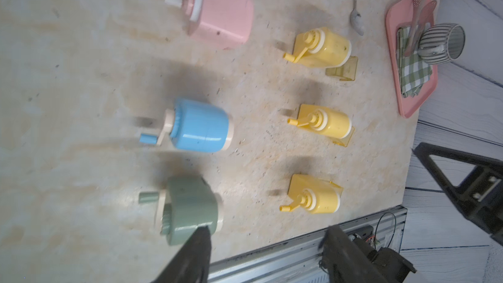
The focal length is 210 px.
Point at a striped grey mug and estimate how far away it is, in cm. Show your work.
Location: (442, 42)
Edges: (437, 24), (445, 62)
Span in pixels = √((445 - 437)² + (62 - 24)²) = 39 px
Actual span ≈ 9.8 cm
Depth = focal length · actual span / span in pixels = 210 · 9.8 / 39 = 52.8 cm
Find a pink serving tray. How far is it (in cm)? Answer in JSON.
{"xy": [412, 108], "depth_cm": 62.8}
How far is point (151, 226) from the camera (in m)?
0.302
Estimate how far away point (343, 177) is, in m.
0.514
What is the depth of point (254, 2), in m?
0.337
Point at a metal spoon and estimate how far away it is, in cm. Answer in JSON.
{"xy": [355, 13], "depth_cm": 45.2}
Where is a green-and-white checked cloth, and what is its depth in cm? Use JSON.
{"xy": [412, 71], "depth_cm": 59.2}
